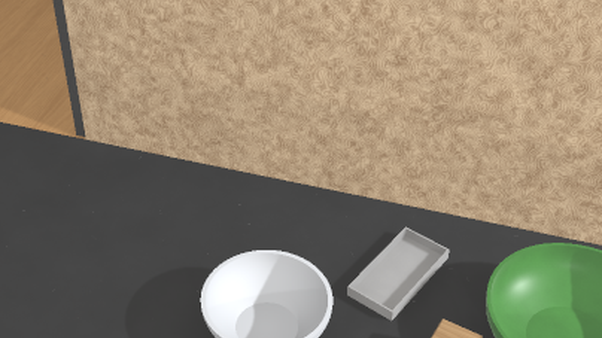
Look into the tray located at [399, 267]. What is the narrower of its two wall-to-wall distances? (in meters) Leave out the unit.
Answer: 0.043
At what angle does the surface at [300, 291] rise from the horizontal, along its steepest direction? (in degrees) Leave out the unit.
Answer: 50
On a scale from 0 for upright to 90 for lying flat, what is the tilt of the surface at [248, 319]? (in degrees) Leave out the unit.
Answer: 89
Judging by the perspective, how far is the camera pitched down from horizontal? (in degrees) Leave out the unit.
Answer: 41
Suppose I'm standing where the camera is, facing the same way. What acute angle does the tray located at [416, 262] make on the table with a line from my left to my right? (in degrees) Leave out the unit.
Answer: 53
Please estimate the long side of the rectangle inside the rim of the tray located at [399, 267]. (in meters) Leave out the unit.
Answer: 0.090
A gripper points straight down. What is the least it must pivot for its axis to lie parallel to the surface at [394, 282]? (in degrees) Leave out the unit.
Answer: 90
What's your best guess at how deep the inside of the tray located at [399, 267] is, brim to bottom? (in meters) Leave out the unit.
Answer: 0.009
